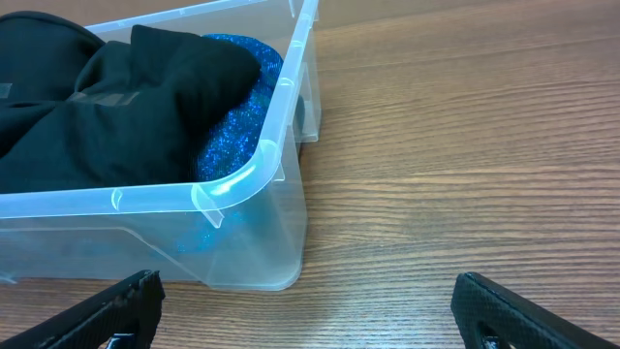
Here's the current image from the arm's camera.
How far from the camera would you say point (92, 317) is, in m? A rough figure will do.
About 0.07 metres from the camera.
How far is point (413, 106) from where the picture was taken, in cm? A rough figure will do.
It's about 36 centimetres away.
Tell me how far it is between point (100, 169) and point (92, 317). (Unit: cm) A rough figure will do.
Looks like 14 centimetres.
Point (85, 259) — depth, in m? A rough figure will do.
Around 0.24 metres.
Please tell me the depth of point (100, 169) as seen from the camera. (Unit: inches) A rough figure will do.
7 inches from the camera.
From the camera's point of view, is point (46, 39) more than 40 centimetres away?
No.
